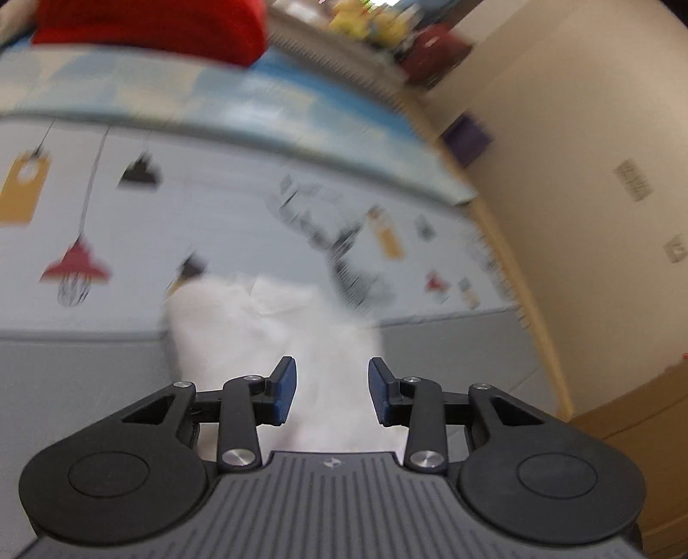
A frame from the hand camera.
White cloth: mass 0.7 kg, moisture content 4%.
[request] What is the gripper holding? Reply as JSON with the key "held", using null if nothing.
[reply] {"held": null}
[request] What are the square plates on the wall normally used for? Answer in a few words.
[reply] Plugging in or switching electrical devices
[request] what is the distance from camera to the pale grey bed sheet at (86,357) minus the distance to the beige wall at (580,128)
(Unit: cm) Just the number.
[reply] -75
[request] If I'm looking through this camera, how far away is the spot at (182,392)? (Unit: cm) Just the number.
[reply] 9
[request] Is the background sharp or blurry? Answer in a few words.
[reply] Somewhat blurry
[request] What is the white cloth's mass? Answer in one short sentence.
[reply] The white cloth's mass is 0.7 kg.
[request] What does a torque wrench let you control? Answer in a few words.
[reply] How tightly a fastener is turned
